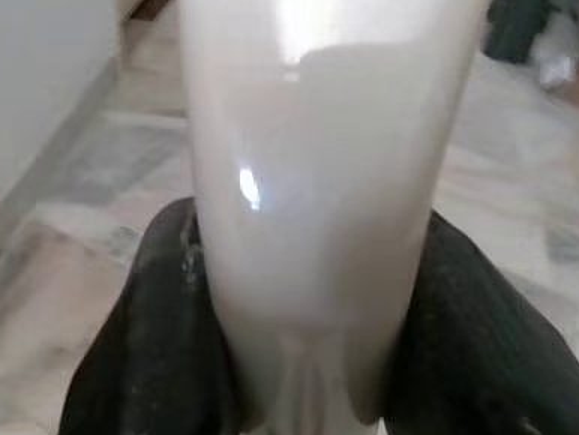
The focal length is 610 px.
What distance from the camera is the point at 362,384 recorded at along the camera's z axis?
2.68 inches

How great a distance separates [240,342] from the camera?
0.205 feet

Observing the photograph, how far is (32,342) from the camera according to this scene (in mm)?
909

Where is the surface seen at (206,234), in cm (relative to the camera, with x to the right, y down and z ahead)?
(-0.8, 0.2, 6.0)

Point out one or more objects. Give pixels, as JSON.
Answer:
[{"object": "dustpan handle", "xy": [326, 161]}]

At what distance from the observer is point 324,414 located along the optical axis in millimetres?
68

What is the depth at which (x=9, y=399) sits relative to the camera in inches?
33.03

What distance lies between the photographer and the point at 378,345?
0.07m

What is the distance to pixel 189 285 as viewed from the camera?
0.215 feet

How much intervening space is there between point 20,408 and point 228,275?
903 millimetres

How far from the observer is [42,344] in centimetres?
90.9

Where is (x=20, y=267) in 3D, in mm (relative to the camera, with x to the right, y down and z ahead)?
(-468, 87, 1014)
